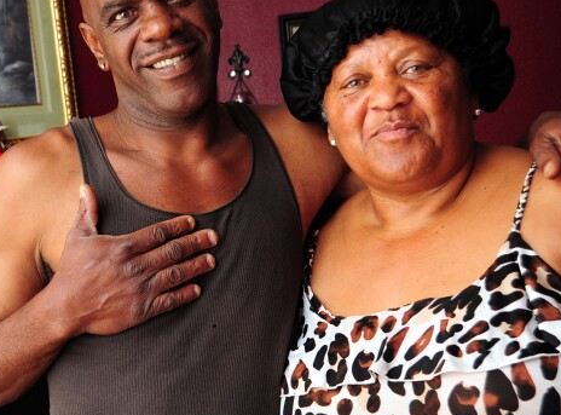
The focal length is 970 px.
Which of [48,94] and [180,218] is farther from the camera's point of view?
[48,94]

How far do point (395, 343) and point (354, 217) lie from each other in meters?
0.32

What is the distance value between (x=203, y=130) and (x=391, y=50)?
0.33 meters

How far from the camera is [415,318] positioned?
4.27 ft

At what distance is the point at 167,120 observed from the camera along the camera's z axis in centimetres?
152

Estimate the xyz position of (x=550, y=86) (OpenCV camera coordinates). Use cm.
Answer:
(109, -48, 401)

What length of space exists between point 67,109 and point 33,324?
120 inches

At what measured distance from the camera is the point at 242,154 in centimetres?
158

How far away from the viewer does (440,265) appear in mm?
1350

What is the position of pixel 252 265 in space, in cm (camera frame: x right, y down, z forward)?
(-4, 9, 145)

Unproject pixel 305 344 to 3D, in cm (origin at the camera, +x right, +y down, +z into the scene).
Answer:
(4, 20, 143)

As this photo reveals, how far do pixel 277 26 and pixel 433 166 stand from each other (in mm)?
3051

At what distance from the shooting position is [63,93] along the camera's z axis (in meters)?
4.29

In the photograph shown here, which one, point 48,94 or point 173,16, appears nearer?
point 173,16

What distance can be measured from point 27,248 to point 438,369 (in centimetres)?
64

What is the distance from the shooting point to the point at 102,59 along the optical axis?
5.18 feet

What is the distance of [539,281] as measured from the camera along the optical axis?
1.24 m

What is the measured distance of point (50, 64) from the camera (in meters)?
4.27

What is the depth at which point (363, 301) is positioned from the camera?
4.59ft

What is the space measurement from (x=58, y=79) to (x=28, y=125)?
252 millimetres

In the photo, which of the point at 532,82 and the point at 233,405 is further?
the point at 532,82

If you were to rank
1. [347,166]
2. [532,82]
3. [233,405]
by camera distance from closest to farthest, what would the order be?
[233,405]
[347,166]
[532,82]

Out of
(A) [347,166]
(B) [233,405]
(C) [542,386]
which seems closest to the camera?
(C) [542,386]
